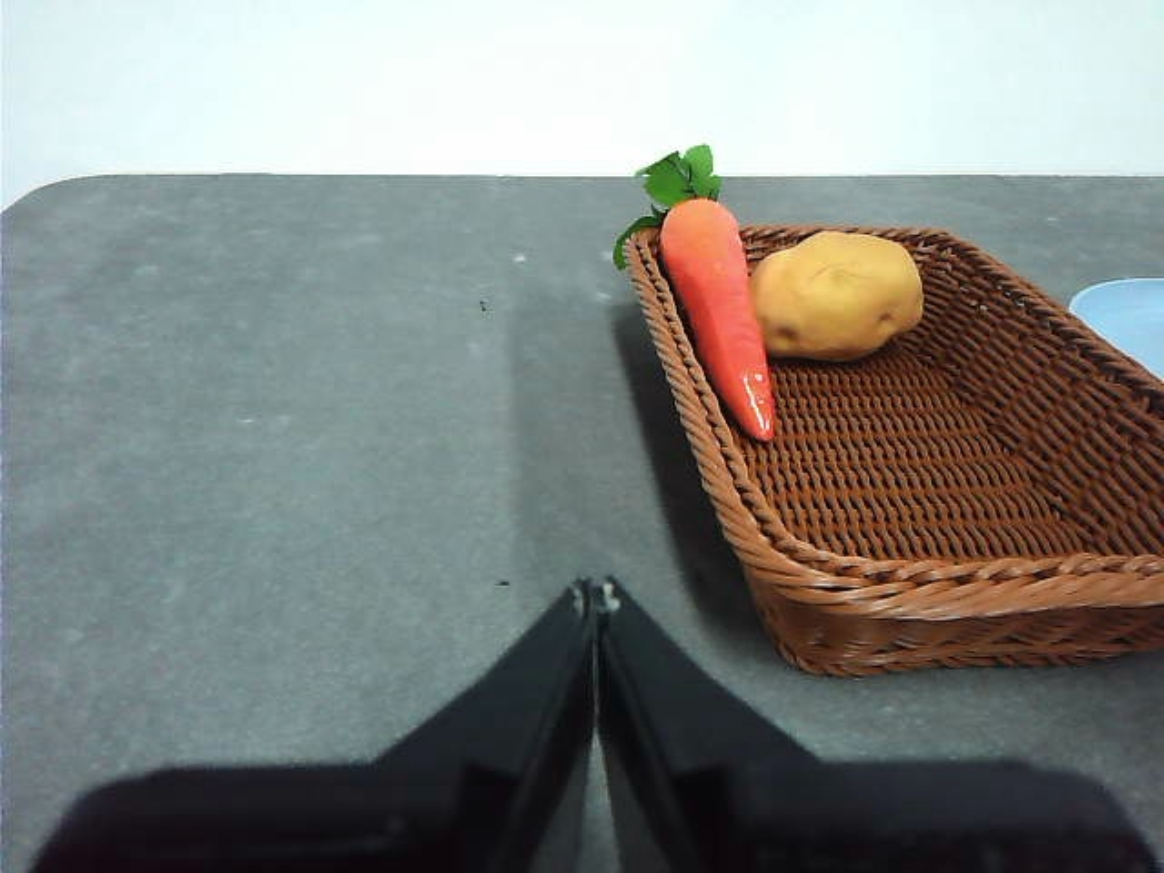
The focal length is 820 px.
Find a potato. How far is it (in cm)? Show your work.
Pixel: (837, 293)
Edge pixels: (753, 296), (923, 296)
Apparent span = 923 - 753 = 170 px
Physical span ≈ 8.5 cm
Distance = focal length * physical span / apparent span = 820 * 8.5 / 170 = 41.0 cm
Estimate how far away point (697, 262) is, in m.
0.406
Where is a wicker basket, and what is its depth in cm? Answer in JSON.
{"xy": [855, 590], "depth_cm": 21.8}
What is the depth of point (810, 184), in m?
0.752
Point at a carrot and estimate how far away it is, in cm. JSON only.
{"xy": [713, 301], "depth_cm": 39.1}
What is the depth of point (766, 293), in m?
0.411
